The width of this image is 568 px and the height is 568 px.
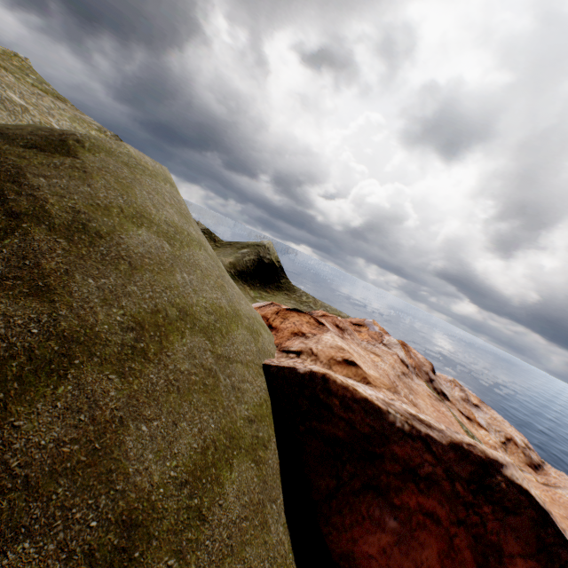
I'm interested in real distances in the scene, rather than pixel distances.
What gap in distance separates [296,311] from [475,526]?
11503 millimetres

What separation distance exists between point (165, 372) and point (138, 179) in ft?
23.7

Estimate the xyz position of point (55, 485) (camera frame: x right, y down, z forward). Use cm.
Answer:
(-377, 333, 469)

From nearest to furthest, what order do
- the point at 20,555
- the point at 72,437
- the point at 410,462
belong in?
the point at 20,555, the point at 72,437, the point at 410,462

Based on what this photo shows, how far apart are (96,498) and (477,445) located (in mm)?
12400

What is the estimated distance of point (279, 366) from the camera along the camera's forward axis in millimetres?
11203

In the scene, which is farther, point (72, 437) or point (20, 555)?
point (72, 437)

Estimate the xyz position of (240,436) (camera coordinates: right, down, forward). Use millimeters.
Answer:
(-1248, 4413, 8234)

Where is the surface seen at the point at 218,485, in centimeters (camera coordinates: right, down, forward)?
(-158, 490, 689)

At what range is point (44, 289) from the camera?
5988 mm

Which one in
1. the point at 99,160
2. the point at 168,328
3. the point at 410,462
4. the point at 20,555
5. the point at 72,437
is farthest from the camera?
the point at 410,462

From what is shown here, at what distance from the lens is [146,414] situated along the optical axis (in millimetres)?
6230

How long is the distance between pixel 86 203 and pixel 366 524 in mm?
13388

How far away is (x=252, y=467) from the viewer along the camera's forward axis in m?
8.10

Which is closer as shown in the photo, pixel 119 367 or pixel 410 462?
pixel 119 367

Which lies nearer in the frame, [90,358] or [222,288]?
[90,358]

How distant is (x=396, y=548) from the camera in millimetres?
9375

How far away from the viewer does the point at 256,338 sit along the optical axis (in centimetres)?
1201

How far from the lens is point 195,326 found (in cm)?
866

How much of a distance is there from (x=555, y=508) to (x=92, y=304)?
3104 cm

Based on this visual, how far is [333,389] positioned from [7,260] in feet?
32.8

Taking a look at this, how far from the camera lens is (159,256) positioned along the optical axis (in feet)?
28.9

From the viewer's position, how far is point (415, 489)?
10.0m
